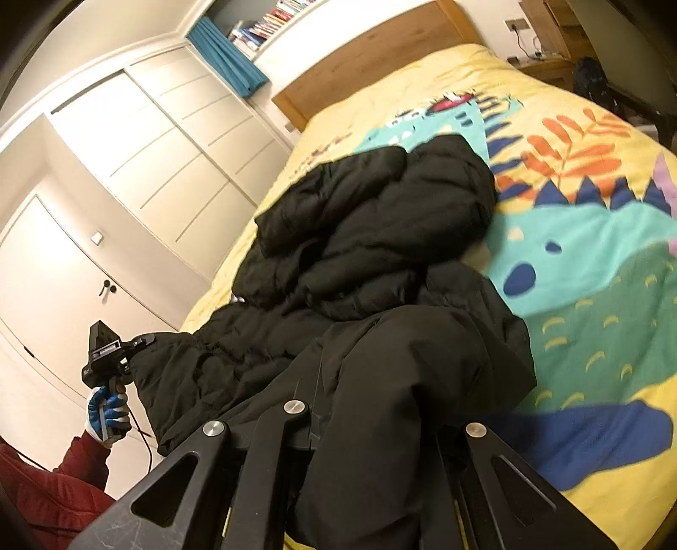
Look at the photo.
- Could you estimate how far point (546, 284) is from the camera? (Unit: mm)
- Around 191 mm.
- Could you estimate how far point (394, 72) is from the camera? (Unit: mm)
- Around 1187 mm.
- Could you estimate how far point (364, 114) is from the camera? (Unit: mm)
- Around 1222 mm.
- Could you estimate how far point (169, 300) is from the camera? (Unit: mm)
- Around 1482 mm.
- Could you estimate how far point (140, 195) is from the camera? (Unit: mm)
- Around 1056 mm.
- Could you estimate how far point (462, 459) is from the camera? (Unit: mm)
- Around 61 mm.
